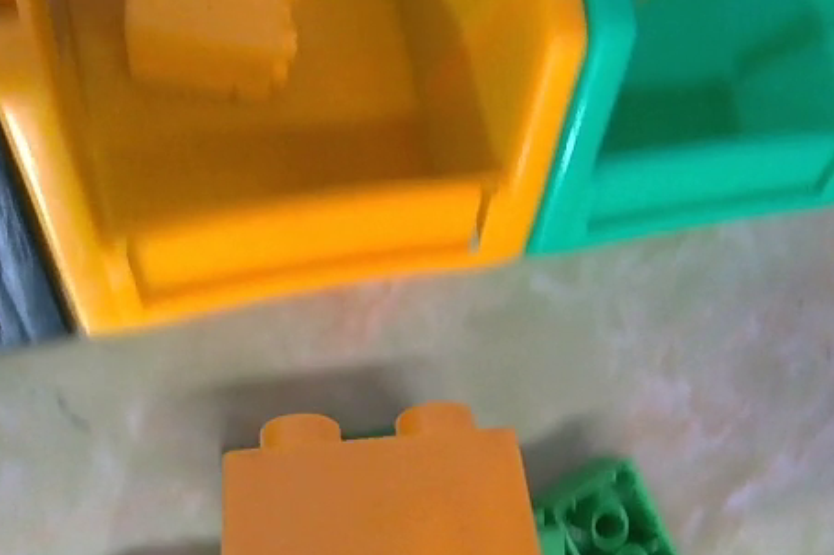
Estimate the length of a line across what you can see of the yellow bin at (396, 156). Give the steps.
Physical size ≈ 12.0 cm
Edges: (10, 139), (556, 139)
Size in pixels = 556 - 10 = 546 px
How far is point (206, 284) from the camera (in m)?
0.179
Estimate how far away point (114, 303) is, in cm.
17.0
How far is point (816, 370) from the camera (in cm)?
27.2
